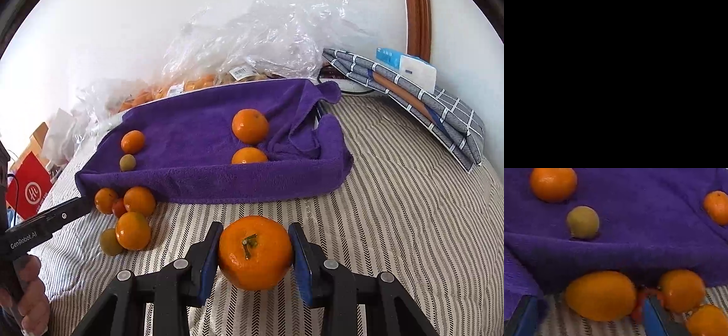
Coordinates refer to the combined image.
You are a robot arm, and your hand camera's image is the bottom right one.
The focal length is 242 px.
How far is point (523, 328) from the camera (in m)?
0.09
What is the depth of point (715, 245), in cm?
23.1
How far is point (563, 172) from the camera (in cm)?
19.8
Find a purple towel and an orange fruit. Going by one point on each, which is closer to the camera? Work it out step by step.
Purple towel: pixel (634, 202), depth ≈ 24.4 cm
Orange fruit: pixel (600, 295), depth ≈ 13.4 cm
Depths: 13.4 < 24.4
Answer: orange fruit
